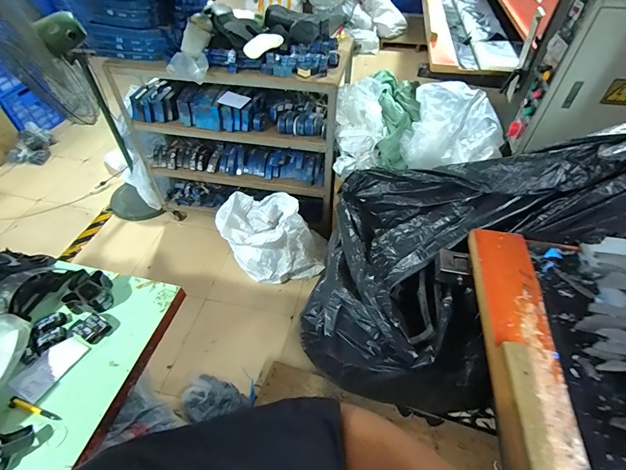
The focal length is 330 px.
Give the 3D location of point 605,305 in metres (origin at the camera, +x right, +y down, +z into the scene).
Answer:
(0.527, 0.128, 0.603)

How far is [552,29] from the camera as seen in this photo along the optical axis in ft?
3.548

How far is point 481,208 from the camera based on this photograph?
85.9cm

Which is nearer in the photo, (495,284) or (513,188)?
(495,284)

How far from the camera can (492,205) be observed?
0.842m

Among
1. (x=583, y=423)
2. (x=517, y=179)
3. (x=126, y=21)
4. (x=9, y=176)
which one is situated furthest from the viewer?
(x=9, y=176)

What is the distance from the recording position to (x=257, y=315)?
5.735 feet

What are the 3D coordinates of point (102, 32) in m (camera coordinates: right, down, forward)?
(-0.919, -0.883, 1.462)

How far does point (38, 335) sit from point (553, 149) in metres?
1.317

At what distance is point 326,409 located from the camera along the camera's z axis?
31.1 centimetres

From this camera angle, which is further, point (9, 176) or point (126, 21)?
point (9, 176)

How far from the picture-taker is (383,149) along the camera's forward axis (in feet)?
5.099

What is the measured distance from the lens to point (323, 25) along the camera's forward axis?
5.128 ft

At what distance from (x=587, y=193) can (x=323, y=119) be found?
3.729ft

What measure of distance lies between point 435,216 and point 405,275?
0.662 feet

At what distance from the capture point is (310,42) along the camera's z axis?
1.513 metres

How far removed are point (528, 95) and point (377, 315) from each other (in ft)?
3.212

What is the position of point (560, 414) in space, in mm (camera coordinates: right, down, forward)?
(389, 280, 524)

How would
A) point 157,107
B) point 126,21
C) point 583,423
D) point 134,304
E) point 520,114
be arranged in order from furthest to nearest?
point 157,107 → point 126,21 → point 520,114 → point 134,304 → point 583,423

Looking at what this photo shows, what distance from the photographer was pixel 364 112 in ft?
5.118

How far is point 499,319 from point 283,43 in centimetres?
147.5

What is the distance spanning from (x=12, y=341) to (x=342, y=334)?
79.9 centimetres

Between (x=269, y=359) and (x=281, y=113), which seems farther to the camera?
(x=281, y=113)
